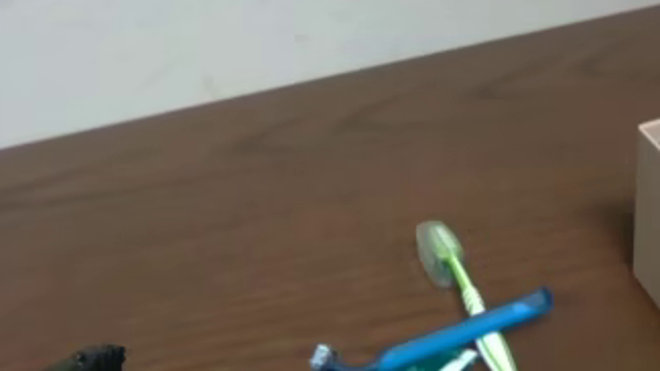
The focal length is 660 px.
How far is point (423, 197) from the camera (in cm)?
44.0
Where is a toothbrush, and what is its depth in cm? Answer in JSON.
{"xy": [520, 311], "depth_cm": 31.5}
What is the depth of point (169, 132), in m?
0.571
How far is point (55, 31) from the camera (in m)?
0.556
